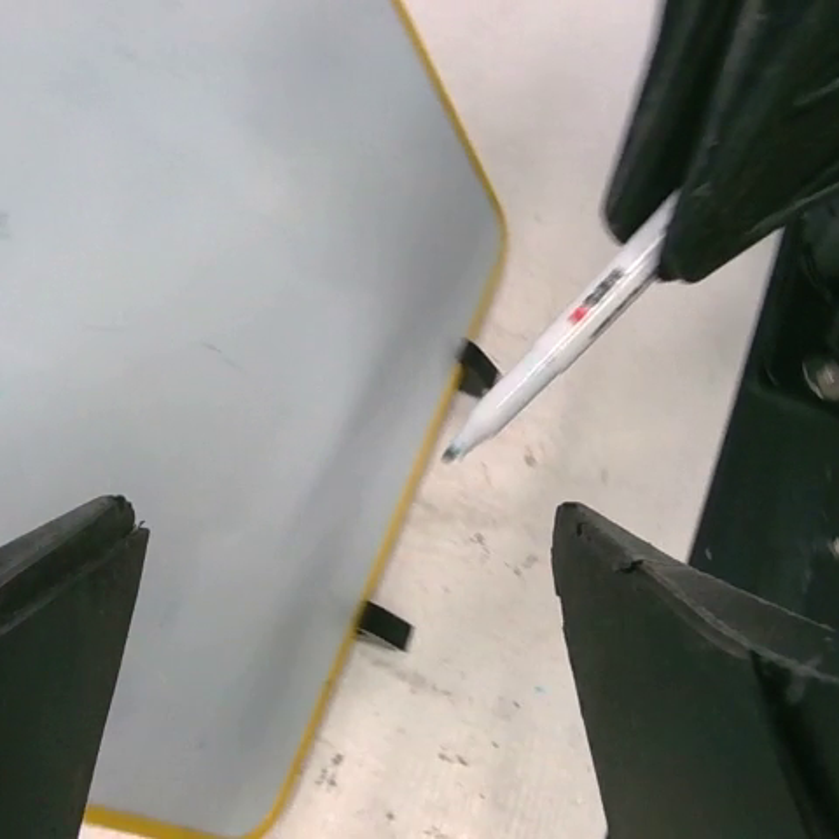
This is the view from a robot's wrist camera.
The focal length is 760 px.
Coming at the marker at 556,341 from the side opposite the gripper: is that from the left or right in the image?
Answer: right
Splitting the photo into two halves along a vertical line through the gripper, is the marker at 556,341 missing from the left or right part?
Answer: left
